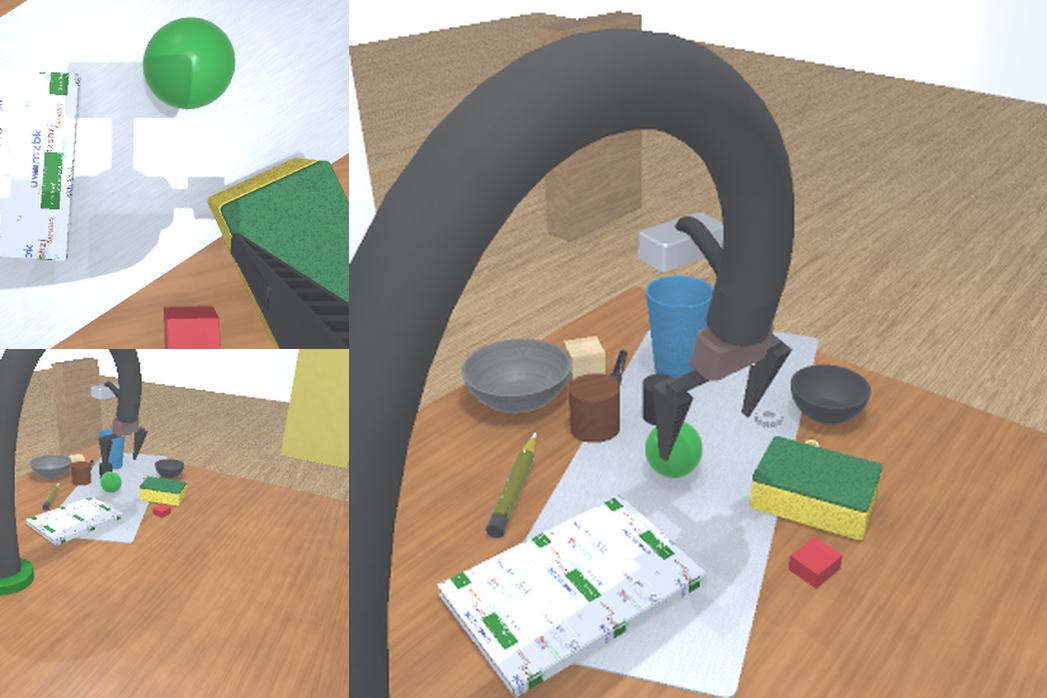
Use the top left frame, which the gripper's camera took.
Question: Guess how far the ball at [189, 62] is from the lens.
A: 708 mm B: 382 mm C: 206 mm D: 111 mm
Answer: C: 206 mm

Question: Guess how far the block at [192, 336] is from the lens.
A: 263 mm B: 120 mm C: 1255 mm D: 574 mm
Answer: A: 263 mm

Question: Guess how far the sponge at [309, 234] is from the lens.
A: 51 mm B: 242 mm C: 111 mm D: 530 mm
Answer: B: 242 mm

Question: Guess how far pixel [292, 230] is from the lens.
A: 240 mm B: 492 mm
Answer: A: 240 mm

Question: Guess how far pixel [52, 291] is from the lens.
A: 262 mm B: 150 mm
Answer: A: 262 mm

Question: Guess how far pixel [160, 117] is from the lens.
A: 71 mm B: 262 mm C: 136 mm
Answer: B: 262 mm

